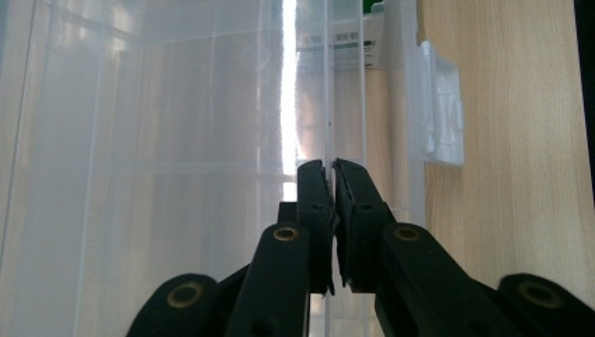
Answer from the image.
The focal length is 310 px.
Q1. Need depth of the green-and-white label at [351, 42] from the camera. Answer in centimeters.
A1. 22.6 centimetres.

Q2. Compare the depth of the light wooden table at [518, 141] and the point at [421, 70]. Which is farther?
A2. The light wooden table at [518, 141].

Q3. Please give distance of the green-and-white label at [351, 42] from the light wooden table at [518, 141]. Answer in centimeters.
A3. 15.2 centimetres.

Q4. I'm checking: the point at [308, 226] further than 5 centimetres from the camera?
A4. Yes.

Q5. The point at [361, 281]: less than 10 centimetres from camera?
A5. Yes.

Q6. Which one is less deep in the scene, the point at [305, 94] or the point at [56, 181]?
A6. The point at [305, 94].

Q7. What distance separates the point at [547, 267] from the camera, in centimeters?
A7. 22.4 centimetres.

